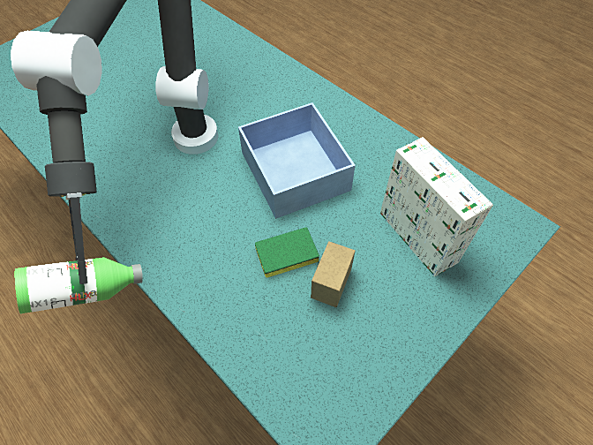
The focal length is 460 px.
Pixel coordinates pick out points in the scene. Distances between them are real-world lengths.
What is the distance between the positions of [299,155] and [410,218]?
323mm

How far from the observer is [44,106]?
0.643 metres

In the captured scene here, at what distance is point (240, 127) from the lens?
3.385 feet

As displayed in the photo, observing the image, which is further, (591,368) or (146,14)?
(591,368)

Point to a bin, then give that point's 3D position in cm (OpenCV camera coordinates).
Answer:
(296, 159), at (-0.1, -14.8, 109.0)

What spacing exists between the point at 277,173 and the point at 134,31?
0.704 m

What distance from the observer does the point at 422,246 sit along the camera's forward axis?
914 millimetres

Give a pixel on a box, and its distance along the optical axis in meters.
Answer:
[332, 274], 0.844 meters

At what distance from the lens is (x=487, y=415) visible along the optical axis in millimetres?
1483

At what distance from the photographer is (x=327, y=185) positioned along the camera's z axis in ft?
3.237

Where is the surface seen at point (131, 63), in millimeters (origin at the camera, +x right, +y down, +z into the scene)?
(-465, -448, 1292)

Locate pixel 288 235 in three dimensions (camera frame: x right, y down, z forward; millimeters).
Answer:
(-15, 26, 951)

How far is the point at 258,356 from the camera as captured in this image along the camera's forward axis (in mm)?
839

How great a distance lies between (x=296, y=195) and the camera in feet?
3.170

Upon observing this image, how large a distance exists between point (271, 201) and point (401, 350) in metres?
0.390

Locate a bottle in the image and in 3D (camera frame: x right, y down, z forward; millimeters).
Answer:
(67, 286), at (-325, 91, 648)

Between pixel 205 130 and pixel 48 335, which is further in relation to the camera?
pixel 48 335

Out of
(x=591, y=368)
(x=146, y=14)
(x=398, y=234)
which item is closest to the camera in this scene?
(x=398, y=234)

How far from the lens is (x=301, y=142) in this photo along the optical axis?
1118mm

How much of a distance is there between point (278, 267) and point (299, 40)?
194.5 cm
